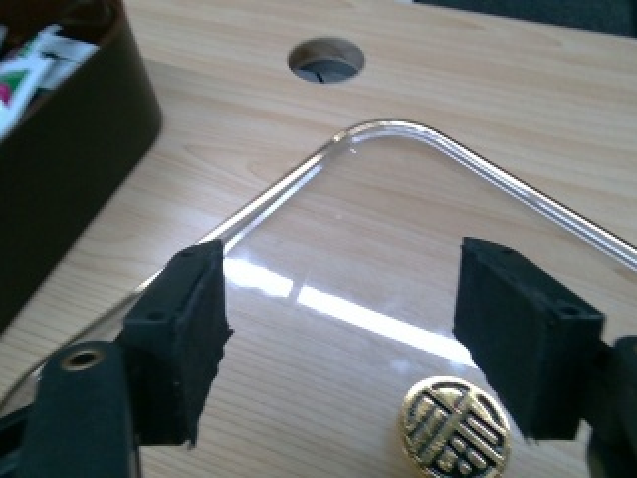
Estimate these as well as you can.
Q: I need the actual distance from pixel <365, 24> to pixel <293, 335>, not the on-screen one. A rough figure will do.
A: 0.23 m
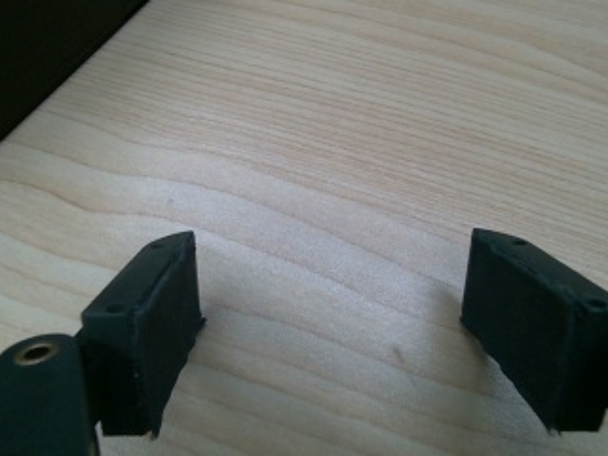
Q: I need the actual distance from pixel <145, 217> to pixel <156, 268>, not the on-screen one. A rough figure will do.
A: 0.05 m
